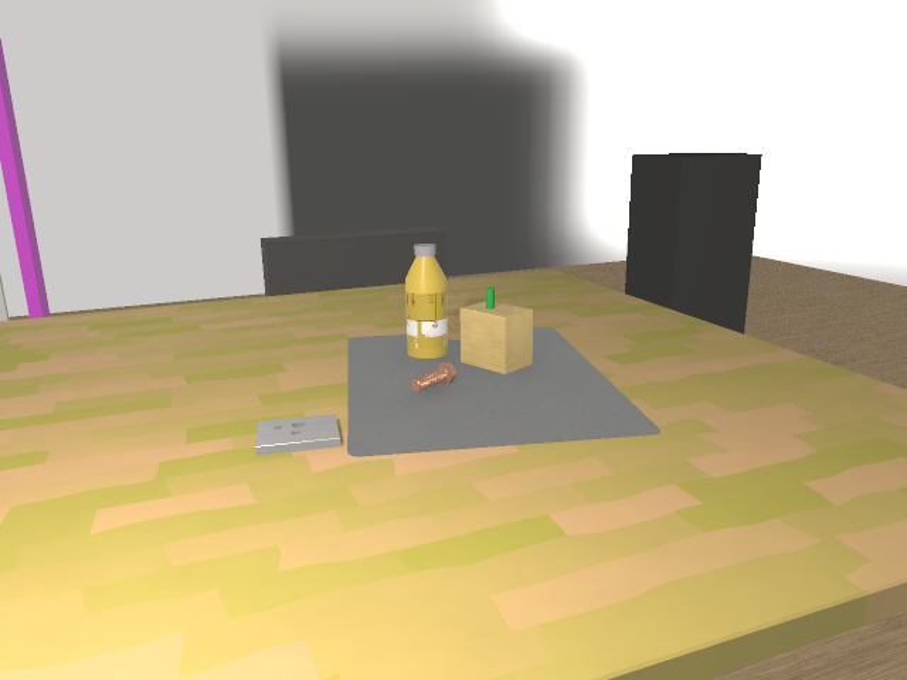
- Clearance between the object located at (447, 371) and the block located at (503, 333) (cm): 6.5
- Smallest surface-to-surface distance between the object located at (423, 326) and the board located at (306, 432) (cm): 24.1
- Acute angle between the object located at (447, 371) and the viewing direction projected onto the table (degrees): 38
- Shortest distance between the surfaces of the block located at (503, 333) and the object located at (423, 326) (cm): 3.7
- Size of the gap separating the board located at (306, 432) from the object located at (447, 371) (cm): 11.4
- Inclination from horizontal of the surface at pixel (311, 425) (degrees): 1
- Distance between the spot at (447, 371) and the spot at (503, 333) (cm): 9.1
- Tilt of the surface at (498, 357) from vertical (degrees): 0
